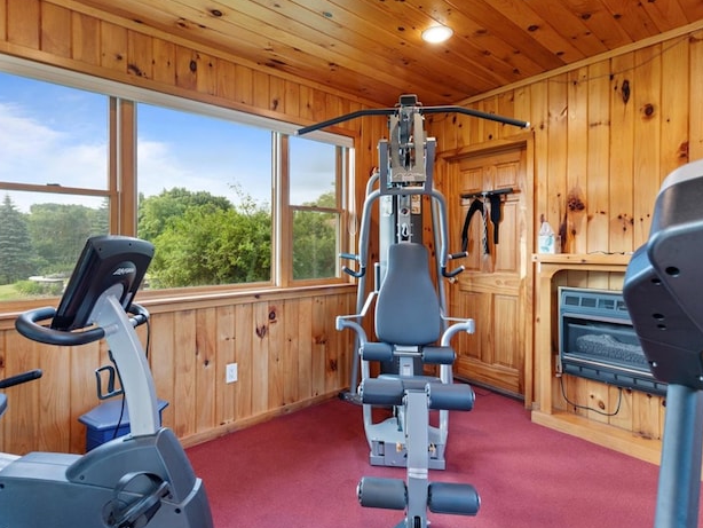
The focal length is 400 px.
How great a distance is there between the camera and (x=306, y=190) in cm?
310

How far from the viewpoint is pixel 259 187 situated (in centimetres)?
284

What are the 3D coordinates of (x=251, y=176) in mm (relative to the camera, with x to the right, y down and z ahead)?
(-701, -608, 2794)

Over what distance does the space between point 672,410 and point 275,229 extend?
102 inches

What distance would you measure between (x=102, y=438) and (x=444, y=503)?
1508 mm

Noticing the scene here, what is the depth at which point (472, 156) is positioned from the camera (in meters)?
3.52

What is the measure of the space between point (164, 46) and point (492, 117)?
1.94 metres

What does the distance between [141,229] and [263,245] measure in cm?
83

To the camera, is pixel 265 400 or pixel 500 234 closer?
pixel 265 400

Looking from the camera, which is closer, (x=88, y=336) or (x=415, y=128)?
(x=88, y=336)

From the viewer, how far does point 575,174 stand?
109 inches

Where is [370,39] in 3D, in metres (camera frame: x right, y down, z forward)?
(0.11, -1.33, 2.39)

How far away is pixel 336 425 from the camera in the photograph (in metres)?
2.69

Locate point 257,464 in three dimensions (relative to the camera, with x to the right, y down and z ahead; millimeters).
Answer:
(-522, 1108, 2189)

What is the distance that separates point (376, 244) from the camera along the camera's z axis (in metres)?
3.45

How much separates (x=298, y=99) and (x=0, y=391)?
245 centimetres

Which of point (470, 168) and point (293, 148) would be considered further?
point (470, 168)

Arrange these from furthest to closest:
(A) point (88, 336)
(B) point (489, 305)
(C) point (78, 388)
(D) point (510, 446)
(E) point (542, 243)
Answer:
1. (B) point (489, 305)
2. (E) point (542, 243)
3. (D) point (510, 446)
4. (C) point (78, 388)
5. (A) point (88, 336)

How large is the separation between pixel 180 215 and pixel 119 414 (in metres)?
1.16

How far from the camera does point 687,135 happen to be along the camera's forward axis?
2256 mm

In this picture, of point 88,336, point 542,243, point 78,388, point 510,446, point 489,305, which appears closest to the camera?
point 88,336

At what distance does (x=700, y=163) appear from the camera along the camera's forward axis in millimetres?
434

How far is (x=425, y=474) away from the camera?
4.70ft
